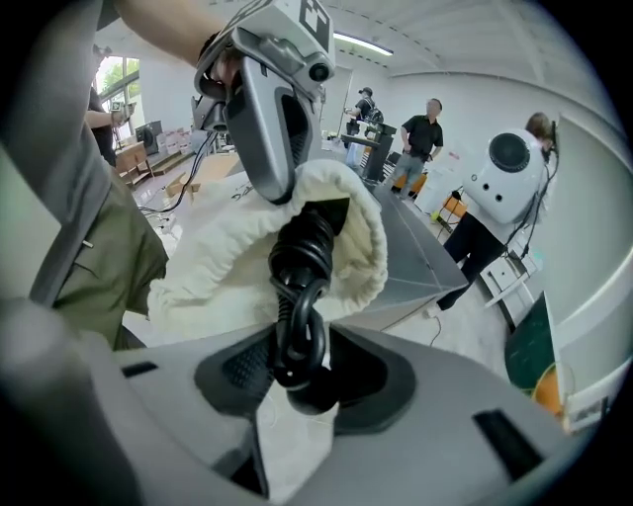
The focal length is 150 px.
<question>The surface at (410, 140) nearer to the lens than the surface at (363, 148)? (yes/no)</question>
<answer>no</answer>
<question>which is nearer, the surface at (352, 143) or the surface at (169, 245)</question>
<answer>surface at (352, 143)</answer>
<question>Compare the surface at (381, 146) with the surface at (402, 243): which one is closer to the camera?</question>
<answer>surface at (402, 243)</answer>
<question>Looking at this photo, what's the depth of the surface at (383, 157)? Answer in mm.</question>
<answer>372</answer>
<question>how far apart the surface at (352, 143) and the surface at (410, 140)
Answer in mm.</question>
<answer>1888</answer>
